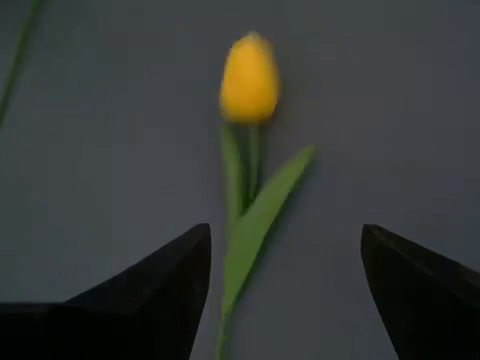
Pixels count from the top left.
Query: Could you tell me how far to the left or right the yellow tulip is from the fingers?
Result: 0.017 m to the left
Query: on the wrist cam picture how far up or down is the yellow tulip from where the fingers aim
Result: 0.046 m up
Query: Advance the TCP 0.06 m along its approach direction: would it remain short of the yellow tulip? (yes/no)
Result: Yes
